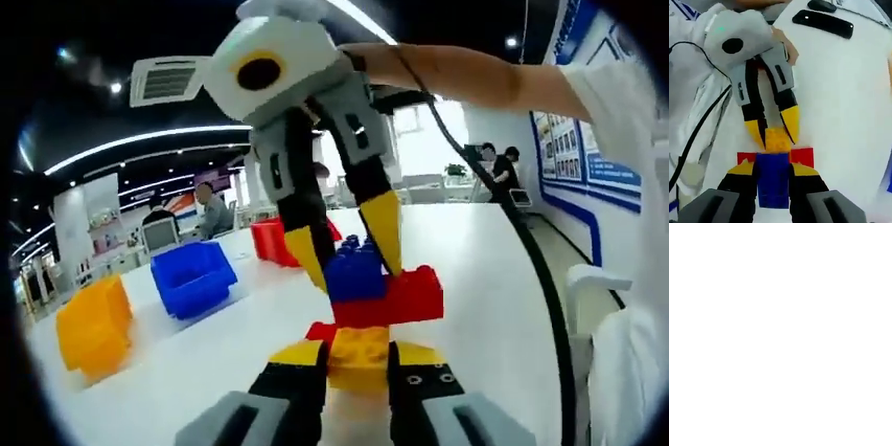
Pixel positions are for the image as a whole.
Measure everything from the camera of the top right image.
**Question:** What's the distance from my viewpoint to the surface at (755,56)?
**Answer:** 144 millimeters.

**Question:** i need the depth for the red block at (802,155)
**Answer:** 145 millimeters.

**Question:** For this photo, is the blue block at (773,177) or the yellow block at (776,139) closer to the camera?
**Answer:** The blue block.

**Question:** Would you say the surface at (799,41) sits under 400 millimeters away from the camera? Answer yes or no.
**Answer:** Yes.

